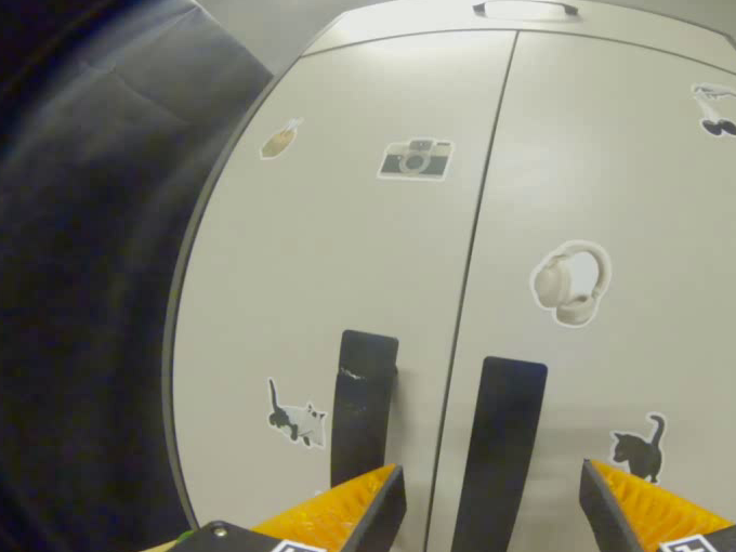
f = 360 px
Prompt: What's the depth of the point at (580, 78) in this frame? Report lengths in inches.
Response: I'd estimate 8.0 inches.

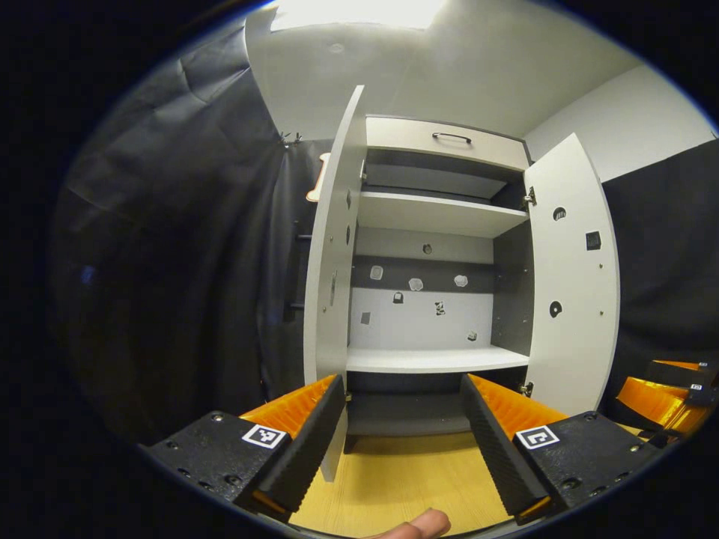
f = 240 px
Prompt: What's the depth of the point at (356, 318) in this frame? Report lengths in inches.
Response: I'd estimate 30.4 inches.

